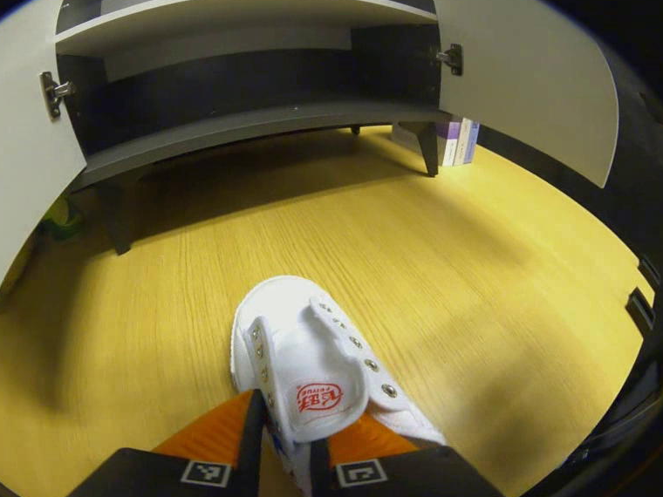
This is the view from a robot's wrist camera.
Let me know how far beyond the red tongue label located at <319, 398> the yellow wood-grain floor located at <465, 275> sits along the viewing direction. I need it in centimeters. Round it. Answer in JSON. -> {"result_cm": 14}
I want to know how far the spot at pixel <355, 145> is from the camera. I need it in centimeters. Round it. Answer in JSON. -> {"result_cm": 49}
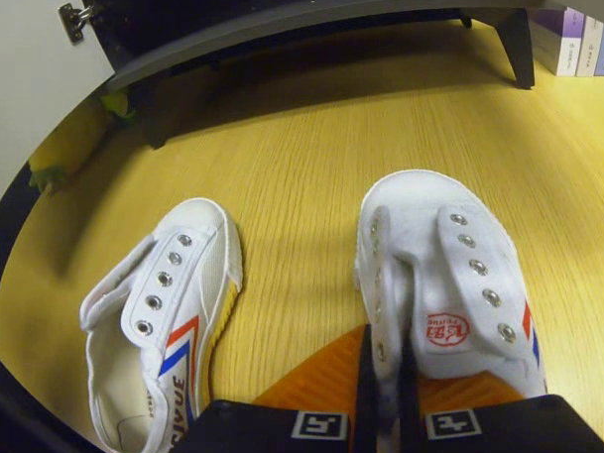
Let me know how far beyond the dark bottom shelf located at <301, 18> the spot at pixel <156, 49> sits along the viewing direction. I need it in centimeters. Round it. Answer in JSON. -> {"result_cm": 10}
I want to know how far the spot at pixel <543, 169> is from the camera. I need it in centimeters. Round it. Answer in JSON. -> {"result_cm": 19}
